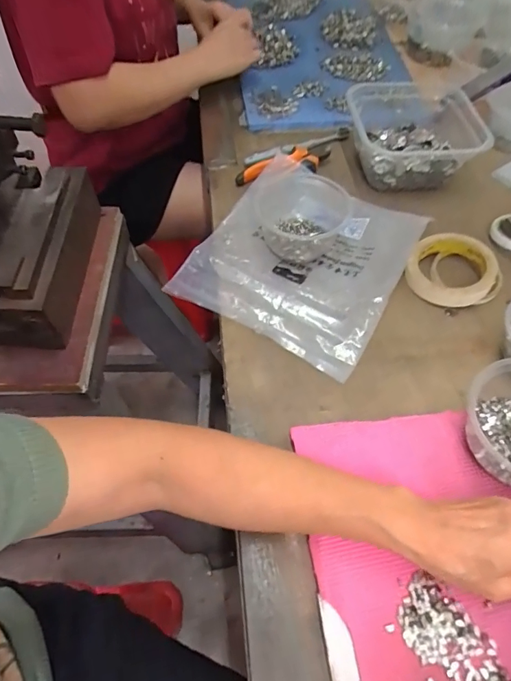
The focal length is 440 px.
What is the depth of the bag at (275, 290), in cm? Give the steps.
Opposite edges: (192, 252), (369, 342)
Real span ~ 24.3 cm
Span in pixels = sqrt((369 - 192)**2 + (342 - 252)**2) = 199 px
Depth = focal length * real span / span in pixels = 440 * 24.3 / 199 = 53.7 cm
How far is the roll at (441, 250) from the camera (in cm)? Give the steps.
Opposite edges: (404, 273), (502, 274)
Real span ~ 11.7 cm
Span in pixels = sqrt((502 - 404)**2 + (274 - 273)**2) = 98 px
Depth = focal length * real span / span in pixels = 440 * 11.7 / 98 = 52.5 cm
